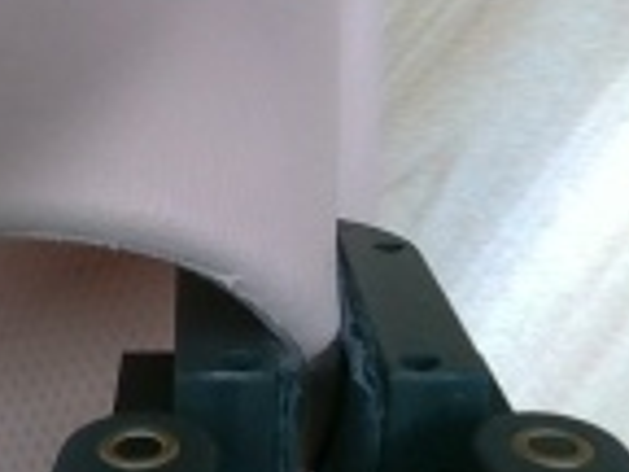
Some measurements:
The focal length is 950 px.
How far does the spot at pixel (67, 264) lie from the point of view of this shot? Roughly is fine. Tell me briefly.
The depth is 150 millimeters.
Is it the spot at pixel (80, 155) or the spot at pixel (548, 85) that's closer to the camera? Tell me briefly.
That's the spot at pixel (80, 155).
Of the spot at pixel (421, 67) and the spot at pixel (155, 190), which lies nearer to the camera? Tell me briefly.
The spot at pixel (155, 190) is in front.
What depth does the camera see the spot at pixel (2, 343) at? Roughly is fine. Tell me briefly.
Its depth is about 147 millimeters.
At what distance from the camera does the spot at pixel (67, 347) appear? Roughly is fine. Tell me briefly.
Approximately 148 millimeters.
